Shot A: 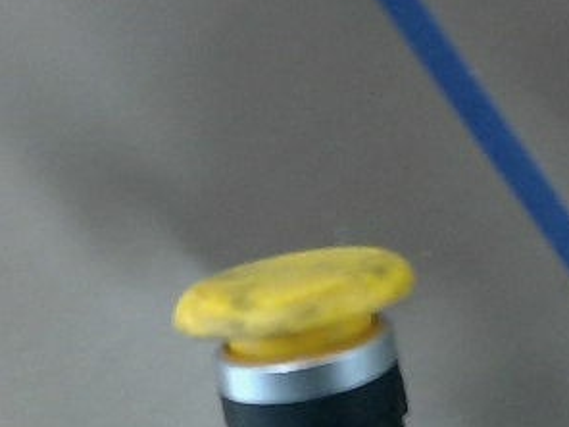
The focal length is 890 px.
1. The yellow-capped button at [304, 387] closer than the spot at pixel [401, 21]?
yep
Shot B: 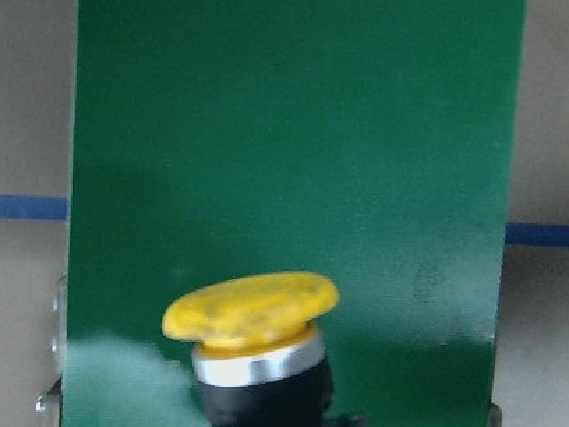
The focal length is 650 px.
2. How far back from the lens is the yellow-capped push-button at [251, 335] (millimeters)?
142 mm
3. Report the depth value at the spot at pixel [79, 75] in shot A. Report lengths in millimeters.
254 mm
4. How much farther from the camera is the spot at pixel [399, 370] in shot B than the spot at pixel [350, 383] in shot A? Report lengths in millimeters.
85 mm
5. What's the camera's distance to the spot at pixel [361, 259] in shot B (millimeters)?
222 mm
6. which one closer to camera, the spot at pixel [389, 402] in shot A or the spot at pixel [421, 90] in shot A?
the spot at pixel [389, 402] in shot A
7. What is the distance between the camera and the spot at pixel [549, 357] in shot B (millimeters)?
312 mm
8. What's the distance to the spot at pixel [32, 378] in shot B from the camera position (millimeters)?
281 mm
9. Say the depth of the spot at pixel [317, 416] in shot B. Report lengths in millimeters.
146 mm
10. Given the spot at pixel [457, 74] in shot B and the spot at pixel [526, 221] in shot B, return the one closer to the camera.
the spot at pixel [457, 74] in shot B
